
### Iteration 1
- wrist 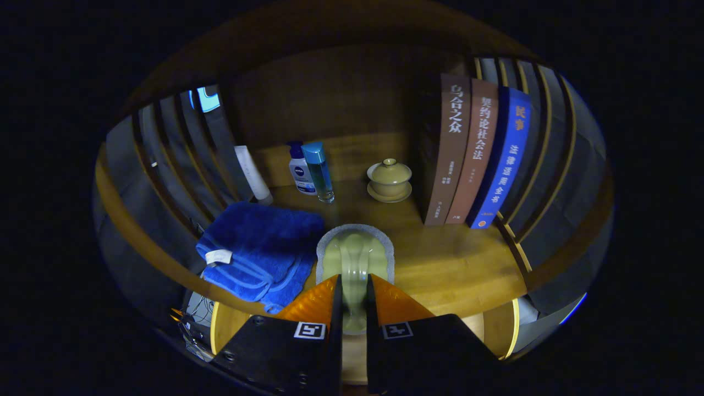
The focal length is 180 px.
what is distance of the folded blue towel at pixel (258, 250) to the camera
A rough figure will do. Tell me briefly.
Roughly 20 centimetres from the viewpoint.
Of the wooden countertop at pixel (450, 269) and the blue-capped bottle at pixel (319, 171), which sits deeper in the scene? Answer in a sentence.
The blue-capped bottle is the farther one.
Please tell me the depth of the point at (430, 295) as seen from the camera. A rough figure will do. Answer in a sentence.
The camera is 19 centimetres from the point at (430, 295).

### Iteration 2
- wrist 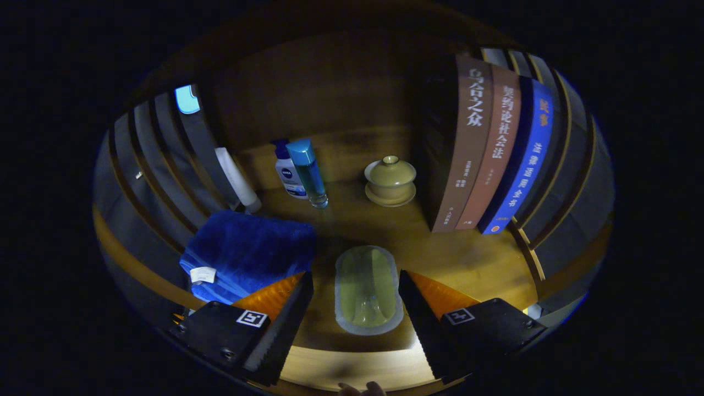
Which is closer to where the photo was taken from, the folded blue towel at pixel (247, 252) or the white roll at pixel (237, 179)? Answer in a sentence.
The folded blue towel is nearer.

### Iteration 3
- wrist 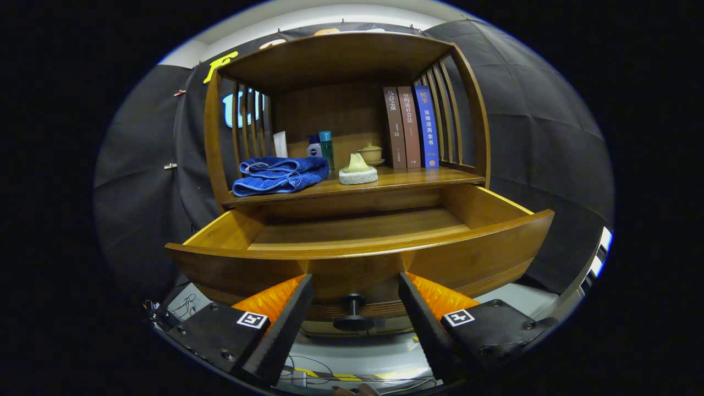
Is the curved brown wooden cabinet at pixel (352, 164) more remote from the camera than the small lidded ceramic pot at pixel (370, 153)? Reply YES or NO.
NO.
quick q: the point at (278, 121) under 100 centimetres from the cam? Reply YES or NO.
YES.
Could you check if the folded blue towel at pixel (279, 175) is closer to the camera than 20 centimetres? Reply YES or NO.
NO.

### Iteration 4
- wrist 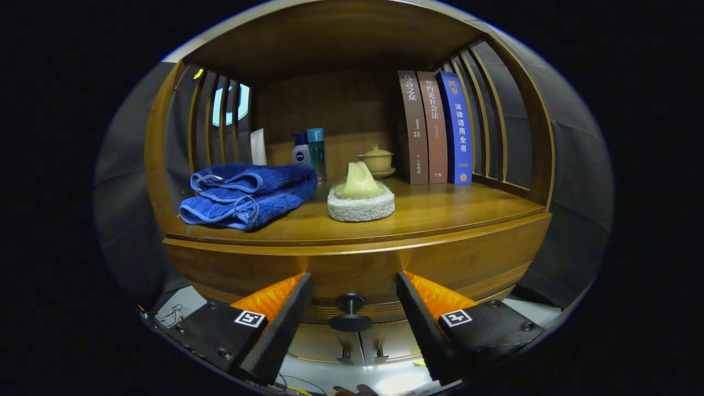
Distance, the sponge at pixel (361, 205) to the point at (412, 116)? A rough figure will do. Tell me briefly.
Roughly 23 centimetres in a straight line.
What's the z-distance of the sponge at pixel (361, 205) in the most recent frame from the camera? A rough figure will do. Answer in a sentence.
I'd say 17 centimetres.
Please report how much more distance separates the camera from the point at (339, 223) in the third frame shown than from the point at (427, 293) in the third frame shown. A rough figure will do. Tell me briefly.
Looks like 32 centimetres.
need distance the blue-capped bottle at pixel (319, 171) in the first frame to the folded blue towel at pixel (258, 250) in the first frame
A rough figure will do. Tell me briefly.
Looks like 18 centimetres.
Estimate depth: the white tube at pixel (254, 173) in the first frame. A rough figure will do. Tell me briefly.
Around 32 centimetres.
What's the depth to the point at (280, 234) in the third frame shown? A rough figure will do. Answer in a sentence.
The depth is 39 centimetres.
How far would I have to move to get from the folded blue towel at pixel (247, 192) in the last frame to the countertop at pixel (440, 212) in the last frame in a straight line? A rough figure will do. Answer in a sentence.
That's roughly 22 centimetres.
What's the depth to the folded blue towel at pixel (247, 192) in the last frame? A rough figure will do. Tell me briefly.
About 18 centimetres from the camera.
